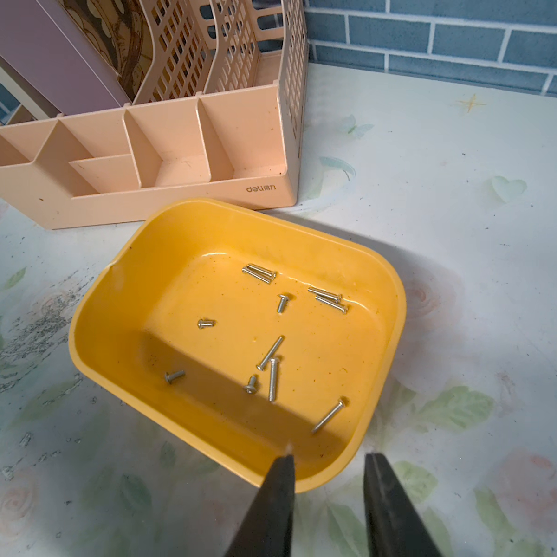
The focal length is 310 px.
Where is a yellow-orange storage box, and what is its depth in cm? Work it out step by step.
Location: (394, 307)
Endpoints: (180, 437), (310, 229)
Apparent span = √((310 − 180)² + (437 − 229)²) = 245 px
True span ≈ 17.0 cm
Distance from the camera = focal length × true span / apparent span = 310 × 17.0 / 245 = 21.5 cm
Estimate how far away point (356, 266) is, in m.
0.261
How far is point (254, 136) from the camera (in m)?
0.360
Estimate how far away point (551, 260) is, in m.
0.294
